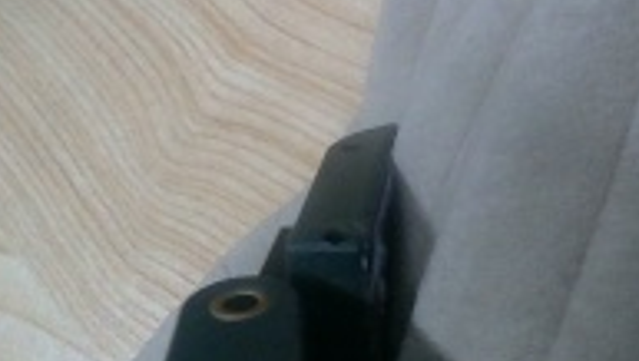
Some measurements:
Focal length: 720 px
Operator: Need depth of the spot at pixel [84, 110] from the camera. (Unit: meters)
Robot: Approximately 0.177 m
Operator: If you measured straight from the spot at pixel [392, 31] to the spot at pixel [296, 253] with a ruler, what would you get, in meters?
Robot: Approximately 0.053 m
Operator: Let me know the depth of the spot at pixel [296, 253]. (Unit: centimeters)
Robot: Approximately 7.8 cm
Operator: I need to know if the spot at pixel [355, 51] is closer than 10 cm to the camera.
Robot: No
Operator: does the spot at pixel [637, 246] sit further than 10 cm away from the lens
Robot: No
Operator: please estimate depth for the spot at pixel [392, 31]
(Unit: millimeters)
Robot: Approximately 118 mm
